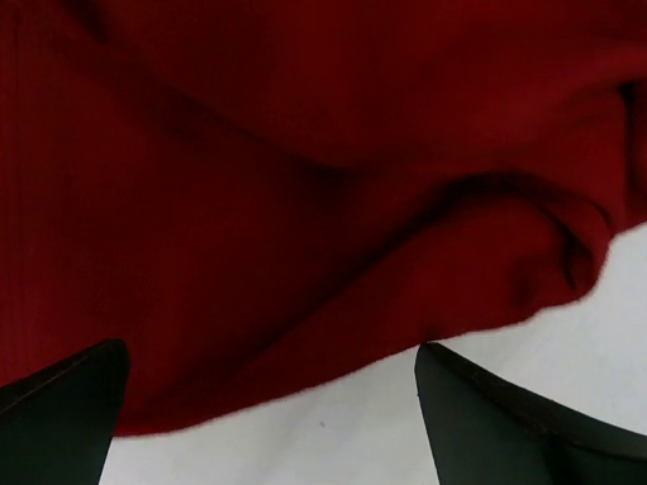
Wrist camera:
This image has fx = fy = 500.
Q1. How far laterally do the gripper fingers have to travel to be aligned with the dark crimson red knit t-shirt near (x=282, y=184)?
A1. right: 0.3 centimeters

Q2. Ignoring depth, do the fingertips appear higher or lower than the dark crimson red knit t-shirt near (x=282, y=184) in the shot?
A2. lower

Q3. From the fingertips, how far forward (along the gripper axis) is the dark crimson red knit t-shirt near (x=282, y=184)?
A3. about 3.4 centimeters

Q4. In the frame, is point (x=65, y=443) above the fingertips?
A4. no

